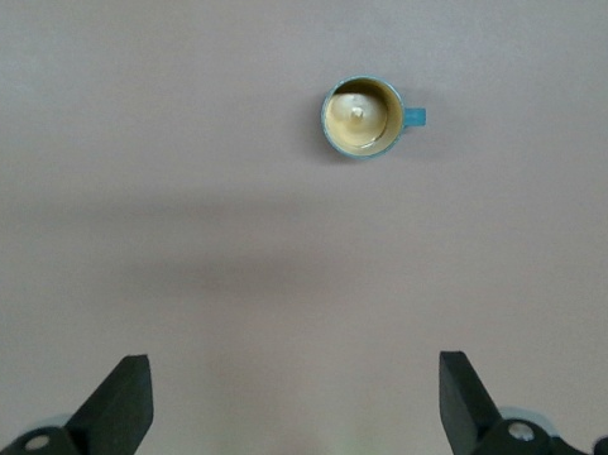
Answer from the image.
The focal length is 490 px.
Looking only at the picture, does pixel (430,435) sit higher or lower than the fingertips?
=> Lower
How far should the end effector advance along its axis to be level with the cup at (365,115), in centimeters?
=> 42.1cm
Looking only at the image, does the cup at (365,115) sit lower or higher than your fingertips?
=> Higher
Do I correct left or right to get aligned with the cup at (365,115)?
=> Right
